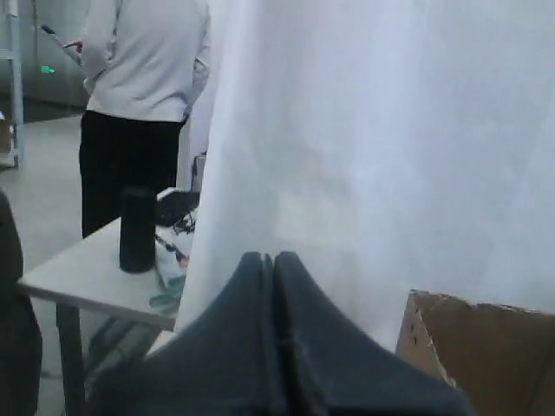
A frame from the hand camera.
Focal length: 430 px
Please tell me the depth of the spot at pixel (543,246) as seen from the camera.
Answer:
approximately 0.600 m
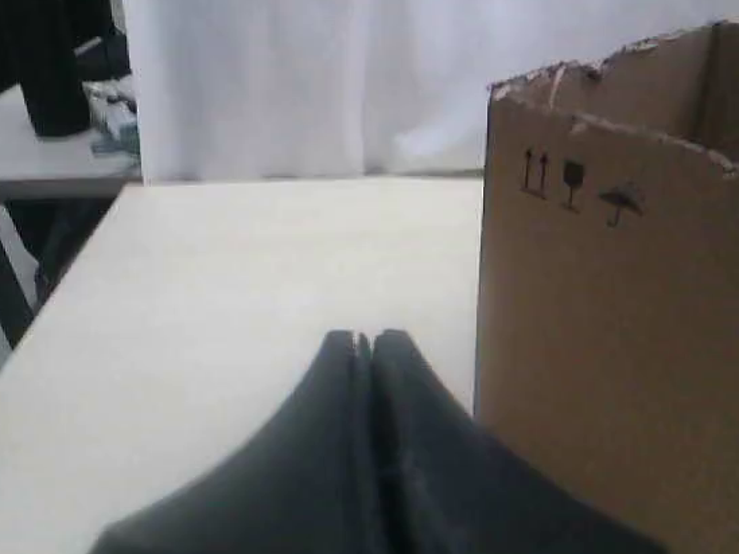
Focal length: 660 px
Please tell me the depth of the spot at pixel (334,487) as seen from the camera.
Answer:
approximately 0.068 m
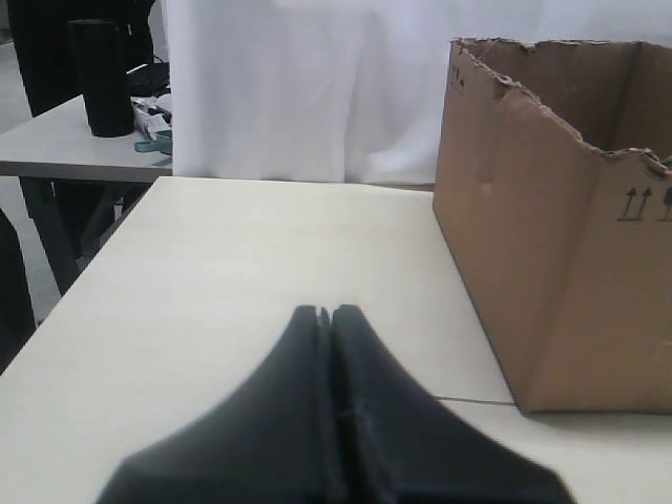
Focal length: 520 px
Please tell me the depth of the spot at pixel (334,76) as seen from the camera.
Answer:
approximately 0.644 m
